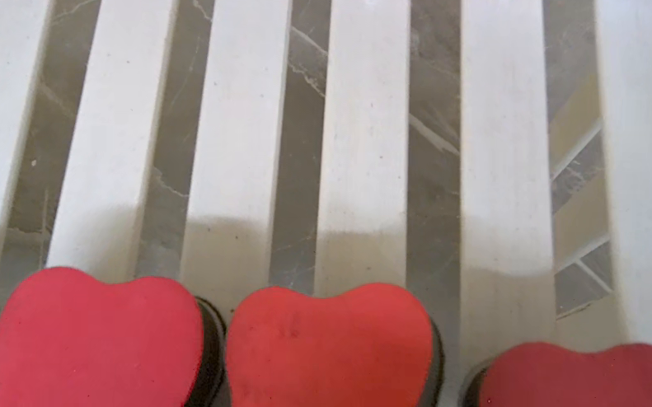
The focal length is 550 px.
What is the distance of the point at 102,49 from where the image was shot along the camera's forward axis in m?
0.139

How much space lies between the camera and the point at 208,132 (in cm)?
13.1

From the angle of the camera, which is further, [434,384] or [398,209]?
[398,209]

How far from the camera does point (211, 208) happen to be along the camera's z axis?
12.6 cm

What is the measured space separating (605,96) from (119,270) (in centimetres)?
11.7

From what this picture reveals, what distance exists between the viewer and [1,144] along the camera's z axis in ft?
0.434

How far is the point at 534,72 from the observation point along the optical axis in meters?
0.134

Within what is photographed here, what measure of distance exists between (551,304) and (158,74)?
0.338ft

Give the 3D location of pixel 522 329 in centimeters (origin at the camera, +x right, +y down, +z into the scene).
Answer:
(4.1, 2.5, 11.6)

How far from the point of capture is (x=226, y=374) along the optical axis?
10.3 cm

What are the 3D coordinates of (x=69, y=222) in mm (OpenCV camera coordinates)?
(-59, 4, 126)

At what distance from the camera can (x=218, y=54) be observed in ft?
0.452

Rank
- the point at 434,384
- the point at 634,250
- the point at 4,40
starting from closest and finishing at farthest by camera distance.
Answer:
the point at 434,384, the point at 634,250, the point at 4,40

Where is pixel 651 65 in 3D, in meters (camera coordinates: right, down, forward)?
(0.076, -0.030, 0.133)

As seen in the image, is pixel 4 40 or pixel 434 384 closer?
pixel 434 384

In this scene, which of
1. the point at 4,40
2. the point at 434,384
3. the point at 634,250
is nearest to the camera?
the point at 434,384

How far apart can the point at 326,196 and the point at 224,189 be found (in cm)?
2.3

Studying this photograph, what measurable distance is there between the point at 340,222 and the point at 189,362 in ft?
0.147

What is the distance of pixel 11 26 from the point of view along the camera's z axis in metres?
0.142

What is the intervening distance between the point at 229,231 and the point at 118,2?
0.214 ft

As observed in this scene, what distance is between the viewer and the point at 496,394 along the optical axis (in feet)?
0.311

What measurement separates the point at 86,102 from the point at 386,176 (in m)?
0.074
